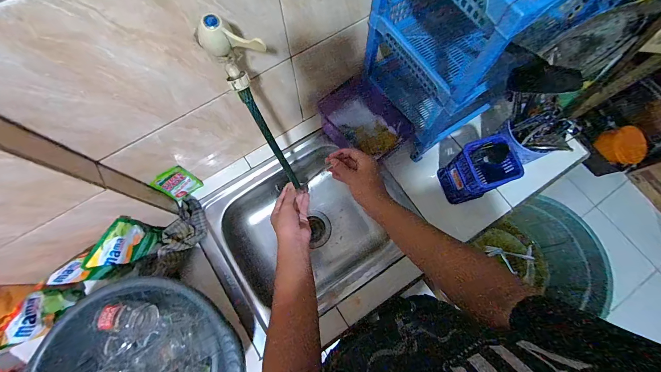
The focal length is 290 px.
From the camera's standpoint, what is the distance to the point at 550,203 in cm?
91.6

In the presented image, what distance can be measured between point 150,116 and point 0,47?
187 mm

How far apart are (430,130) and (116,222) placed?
72.2cm

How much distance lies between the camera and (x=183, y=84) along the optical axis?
46.9 centimetres

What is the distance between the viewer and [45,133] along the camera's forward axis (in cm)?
41.0

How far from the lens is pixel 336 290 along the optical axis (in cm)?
68.8

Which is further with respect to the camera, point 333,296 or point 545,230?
point 545,230

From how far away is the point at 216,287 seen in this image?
67.6cm

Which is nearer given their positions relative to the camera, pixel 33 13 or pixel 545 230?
pixel 33 13

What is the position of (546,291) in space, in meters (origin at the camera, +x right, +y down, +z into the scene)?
(0.766, 0.372, 1.011)

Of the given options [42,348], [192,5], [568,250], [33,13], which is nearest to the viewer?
[33,13]

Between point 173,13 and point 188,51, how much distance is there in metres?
0.061

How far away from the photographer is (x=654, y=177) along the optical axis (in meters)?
1.578

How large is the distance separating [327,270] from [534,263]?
771mm

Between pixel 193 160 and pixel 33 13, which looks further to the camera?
pixel 193 160

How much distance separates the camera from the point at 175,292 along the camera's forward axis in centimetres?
60.4

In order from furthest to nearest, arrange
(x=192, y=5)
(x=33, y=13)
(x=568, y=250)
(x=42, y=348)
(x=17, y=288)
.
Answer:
(x=568, y=250) > (x=17, y=288) > (x=42, y=348) > (x=192, y=5) > (x=33, y=13)

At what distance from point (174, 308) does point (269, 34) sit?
0.568 meters

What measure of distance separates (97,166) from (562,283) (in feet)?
4.384

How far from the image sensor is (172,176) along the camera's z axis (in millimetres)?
674

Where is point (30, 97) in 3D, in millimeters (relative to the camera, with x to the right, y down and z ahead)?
(-378, -112, 360)

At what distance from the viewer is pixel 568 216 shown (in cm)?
89.7

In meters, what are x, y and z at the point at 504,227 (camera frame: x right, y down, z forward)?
(0.647, 0.153, 1.060)
